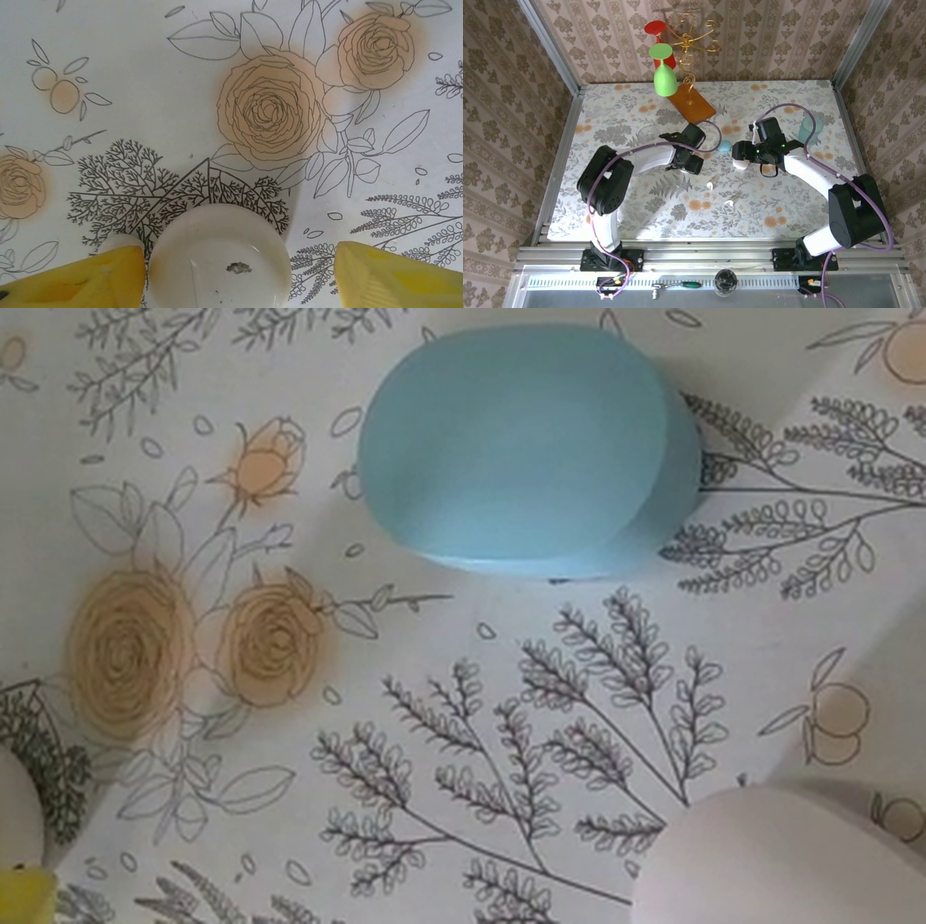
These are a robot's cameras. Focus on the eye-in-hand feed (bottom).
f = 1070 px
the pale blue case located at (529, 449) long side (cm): 6.0
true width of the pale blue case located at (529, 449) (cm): 4.1
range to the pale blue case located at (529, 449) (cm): 17.3
